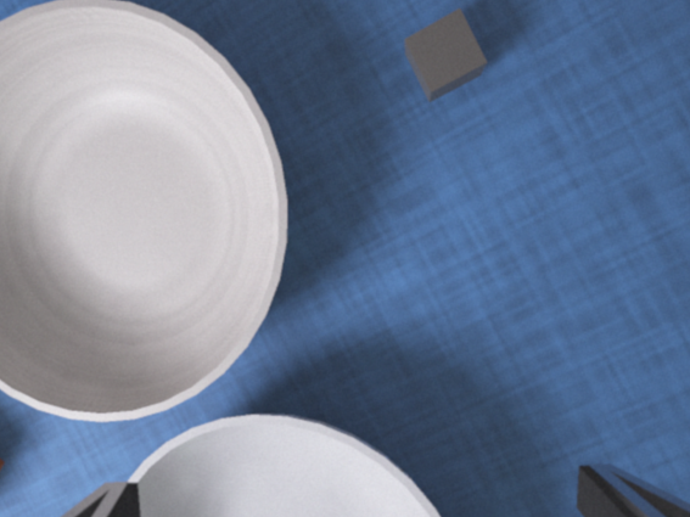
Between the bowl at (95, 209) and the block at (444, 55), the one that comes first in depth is the block.
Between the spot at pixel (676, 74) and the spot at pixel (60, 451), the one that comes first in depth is the spot at pixel (676, 74).
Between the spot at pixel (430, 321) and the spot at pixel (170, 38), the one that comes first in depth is the spot at pixel (170, 38).
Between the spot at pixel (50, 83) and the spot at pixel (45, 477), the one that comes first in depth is the spot at pixel (50, 83).
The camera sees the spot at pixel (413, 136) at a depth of 215 millimetres.
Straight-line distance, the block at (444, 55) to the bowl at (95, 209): 151 millimetres.
